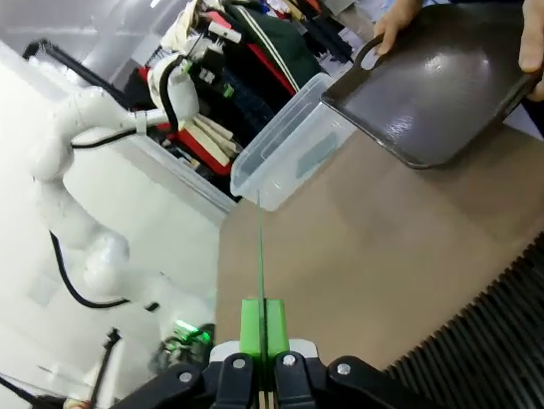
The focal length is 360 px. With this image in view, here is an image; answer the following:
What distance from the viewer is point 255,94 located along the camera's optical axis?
5.935 ft

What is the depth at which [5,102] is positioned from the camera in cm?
157.8

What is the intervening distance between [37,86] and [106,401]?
1.660m

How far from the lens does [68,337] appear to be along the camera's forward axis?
2.231 metres

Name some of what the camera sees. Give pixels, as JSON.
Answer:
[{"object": "board", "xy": [260, 261]}]

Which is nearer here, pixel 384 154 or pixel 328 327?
pixel 328 327

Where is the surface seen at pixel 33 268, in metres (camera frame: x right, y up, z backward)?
(-1.579, -0.413, -1.988)

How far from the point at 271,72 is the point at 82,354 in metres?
2.390

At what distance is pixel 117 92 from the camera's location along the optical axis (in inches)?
77.73

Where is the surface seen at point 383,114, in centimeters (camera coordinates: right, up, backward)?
(16.4, 13.3, -50.3)

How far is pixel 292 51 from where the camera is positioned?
1.667m

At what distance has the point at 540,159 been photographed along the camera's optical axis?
324 mm

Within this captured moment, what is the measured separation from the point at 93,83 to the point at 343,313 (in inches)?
86.37

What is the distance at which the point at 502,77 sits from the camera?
326mm

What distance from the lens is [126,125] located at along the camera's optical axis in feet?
2.830

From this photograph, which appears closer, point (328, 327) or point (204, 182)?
point (328, 327)

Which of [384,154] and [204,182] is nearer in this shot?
[384,154]

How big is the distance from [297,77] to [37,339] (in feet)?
8.490
